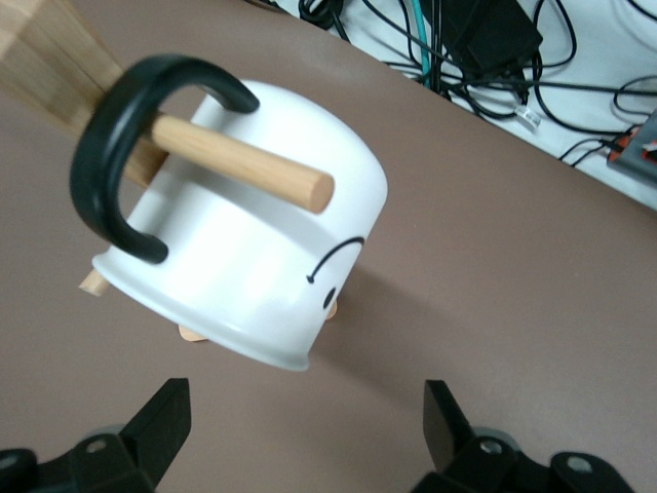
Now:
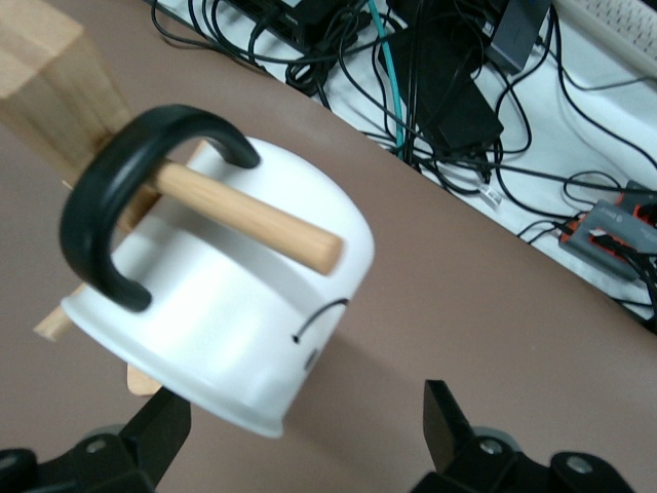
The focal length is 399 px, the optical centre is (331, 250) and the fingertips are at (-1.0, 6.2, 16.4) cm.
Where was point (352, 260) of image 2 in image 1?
[364, 197]
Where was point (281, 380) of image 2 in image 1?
[301, 319]
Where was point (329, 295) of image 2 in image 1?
[341, 234]
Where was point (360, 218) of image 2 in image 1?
[369, 154]
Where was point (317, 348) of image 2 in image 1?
[336, 287]
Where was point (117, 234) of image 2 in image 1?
[131, 191]
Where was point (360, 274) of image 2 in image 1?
[376, 212]
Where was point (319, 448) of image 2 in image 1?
[360, 381]
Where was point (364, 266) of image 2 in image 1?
[380, 203]
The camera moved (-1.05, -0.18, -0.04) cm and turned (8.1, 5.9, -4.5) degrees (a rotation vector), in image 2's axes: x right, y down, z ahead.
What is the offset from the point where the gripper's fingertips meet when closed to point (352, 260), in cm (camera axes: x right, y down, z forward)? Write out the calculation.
Same point in image 1: (364, 197)
Lens distortion: small
Without the rotation = (364, 197) rotated by (-8.1, -5.9, 4.5) degrees = (325, 255)
Parallax in x = 325 - 352 = -27 px
Pixels from centre = 325 - 331 = -6 px
Depth = (focal length * move right - pixels from centre * move ahead) / parallax = (399 * (-1.05) - (-6) * (-0.04)) / (-27) = (-418.95 - 0.24) / (-27) = -419.19 / (-27) = 15.5 cm
Right of the camera = (x - centre x) * depth / focal length = (352 - 331) * 15.5 / 399 = 0.8 cm
Down from the camera = (y - centre y) * depth / focal length = (260 - 250) * 15.5 / 399 = 0.4 cm
Offset = (right, down, depth) - fingertips = (0.8, 0.4, 15.5) - (-1.0, 6.2, 16.4) = (1.8, -5.8, -0.9) cm
Is that point where the fingertips would close? no
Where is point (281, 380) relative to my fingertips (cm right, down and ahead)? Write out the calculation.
Same point in image 1: (301, 319)
Lens distortion: small
Without the rotation = (301, 319) rotated by (-8.1, -5.9, 4.5) degrees = (249, 376)
Parallax in x = 249 - 281 = -32 px
Pixels from centre = 249 - 331 = -82 px
Depth = (focal length * move right - pixels from centre * move ahead) / parallax = (399 * (-1.05) - (-82) * (-0.04)) / (-32) = (-418.95 - 3.28) / (-32) = -422.23 / (-32) = 13.2 cm
Right of the camera = (x - centre x) * depth / focal length = (281 - 331) * 13.2 / 399 = -1.7 cm
Down from the camera = (y - centre y) * depth / focal length = (380 - 250) * 13.2 / 399 = 4.3 cm
Offset = (right, down, depth) - fingertips = (-1.7, 4.3, 13.2) - (-1.0, 6.2, 16.4) = (-0.7, -1.9, -3.2) cm
Is that point where the fingertips would close? no
